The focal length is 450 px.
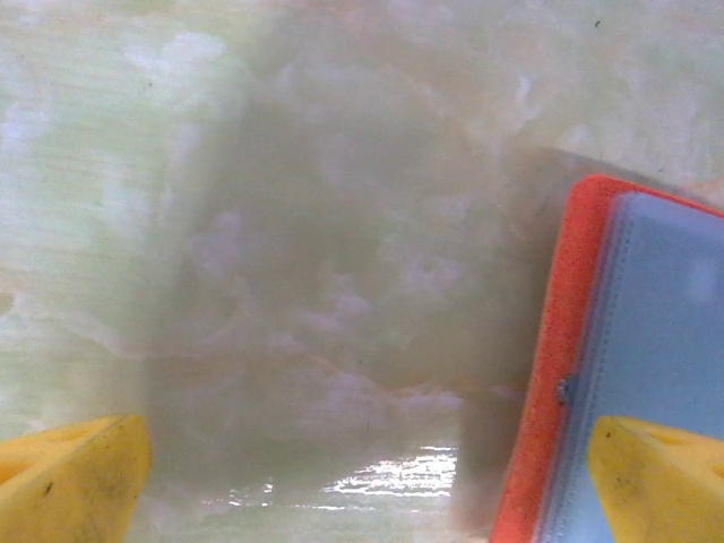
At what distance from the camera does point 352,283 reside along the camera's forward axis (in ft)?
0.345

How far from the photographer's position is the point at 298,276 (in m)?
0.102

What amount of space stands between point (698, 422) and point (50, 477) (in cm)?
13.3

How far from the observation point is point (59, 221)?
90 mm

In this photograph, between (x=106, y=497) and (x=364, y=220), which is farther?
(x=364, y=220)

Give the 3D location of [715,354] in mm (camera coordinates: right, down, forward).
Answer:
(84, 20, 104)

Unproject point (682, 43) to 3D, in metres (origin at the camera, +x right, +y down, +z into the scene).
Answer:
(0.090, -0.064, 0.124)

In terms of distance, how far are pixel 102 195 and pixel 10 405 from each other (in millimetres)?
47

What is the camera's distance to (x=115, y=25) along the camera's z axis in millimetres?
91

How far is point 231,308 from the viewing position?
9.9cm

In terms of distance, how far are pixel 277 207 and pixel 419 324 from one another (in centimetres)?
4.4

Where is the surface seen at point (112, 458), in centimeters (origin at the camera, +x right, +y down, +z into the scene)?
(-4.6, 3.4, 8.0)

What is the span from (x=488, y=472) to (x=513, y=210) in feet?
0.225

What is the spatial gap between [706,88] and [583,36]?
1.68 inches

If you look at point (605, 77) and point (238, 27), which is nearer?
point (238, 27)

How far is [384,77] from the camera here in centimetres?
10.4

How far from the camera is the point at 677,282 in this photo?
0.099 metres

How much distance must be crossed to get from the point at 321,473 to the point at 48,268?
0.247 ft

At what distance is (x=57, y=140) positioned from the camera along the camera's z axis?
89 millimetres

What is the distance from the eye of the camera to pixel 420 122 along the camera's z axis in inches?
4.21

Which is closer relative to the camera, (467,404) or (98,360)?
(98,360)
